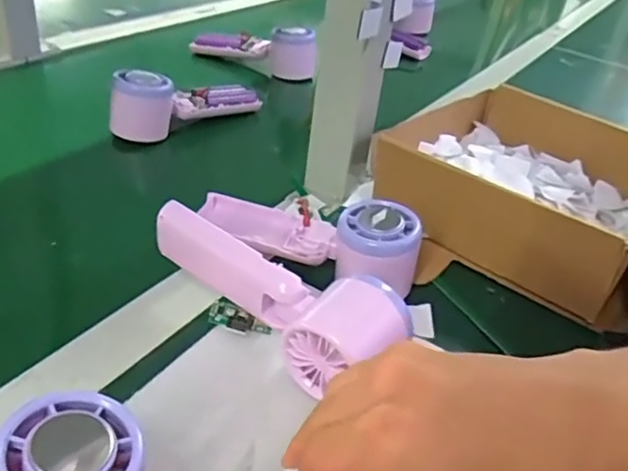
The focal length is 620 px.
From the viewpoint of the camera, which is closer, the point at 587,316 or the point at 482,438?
the point at 482,438

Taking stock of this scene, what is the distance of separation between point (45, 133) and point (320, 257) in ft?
1.695

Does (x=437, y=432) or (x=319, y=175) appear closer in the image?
(x=437, y=432)

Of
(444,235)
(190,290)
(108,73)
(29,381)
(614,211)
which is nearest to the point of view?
(29,381)

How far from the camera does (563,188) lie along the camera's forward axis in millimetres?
558

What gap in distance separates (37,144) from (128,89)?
29.4 cm

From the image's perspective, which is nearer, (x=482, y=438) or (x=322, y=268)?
(x=482, y=438)

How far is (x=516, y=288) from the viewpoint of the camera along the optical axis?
1.500 feet

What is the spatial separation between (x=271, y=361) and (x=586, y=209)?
33.7 centimetres

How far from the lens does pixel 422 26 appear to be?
1.008 metres

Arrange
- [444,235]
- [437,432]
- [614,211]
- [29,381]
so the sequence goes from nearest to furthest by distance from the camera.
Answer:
[437,432] → [29,381] → [444,235] → [614,211]

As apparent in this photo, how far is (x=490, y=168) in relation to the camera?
56.3 cm

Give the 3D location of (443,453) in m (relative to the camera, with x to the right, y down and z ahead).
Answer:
(0.045, 0.076, 0.214)

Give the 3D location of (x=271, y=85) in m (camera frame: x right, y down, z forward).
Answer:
(-0.054, -0.191, 0.790)

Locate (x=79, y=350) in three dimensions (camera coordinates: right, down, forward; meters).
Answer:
(-0.136, 0.067, 0.362)

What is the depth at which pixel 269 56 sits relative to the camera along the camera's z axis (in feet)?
2.550

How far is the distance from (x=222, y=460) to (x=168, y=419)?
0.037 meters

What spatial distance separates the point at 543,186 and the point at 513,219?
0.139 m

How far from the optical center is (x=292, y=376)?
0.349 m

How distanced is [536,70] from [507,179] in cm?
50.4

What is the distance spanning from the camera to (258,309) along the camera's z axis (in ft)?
1.198

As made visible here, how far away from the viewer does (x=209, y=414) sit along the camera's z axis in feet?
1.085

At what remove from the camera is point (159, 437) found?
0.314 meters
